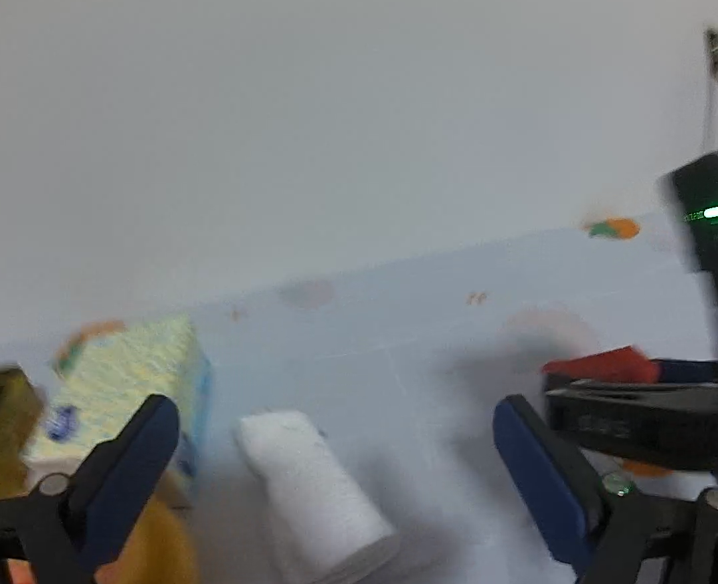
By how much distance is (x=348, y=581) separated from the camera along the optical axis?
0.142 metres

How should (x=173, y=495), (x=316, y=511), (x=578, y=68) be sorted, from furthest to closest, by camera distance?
(x=578, y=68) > (x=173, y=495) > (x=316, y=511)

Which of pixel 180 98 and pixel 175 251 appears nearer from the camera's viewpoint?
pixel 180 98

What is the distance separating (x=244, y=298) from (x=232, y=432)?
186 mm

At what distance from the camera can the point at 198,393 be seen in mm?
238

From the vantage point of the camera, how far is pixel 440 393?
249mm

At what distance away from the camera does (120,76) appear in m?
0.282

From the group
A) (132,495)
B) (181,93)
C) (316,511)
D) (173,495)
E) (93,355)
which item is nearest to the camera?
(132,495)

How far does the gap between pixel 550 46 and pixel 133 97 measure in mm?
425

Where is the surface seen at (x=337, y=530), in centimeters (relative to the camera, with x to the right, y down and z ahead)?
(-0.8, 9.5, 14.3)

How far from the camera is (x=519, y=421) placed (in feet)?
0.311

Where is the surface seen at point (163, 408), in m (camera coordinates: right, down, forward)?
(-0.051, 0.031, 0.095)

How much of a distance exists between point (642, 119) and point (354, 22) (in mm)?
400

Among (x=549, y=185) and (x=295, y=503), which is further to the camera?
(x=549, y=185)

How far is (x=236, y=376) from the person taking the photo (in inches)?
11.29

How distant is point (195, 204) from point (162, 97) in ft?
0.353

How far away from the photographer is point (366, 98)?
34.4 cm

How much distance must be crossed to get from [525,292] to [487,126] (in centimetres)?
17.4

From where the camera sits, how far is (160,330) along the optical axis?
246mm

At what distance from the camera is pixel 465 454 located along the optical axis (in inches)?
7.97

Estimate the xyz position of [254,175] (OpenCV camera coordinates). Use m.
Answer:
(-0.095, -0.108, 0.356)

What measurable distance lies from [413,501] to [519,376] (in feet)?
0.381
